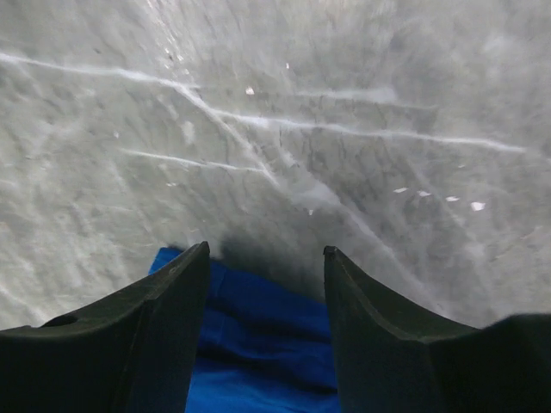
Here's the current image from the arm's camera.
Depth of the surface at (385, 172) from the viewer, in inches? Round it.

~6 inches

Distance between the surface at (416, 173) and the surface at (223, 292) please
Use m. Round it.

~0.09 meters

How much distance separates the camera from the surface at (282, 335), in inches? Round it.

~6 inches

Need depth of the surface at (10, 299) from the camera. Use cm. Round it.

~19 centimeters

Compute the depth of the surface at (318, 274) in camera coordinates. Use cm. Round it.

~16 centimeters

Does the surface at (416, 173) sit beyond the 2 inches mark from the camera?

yes

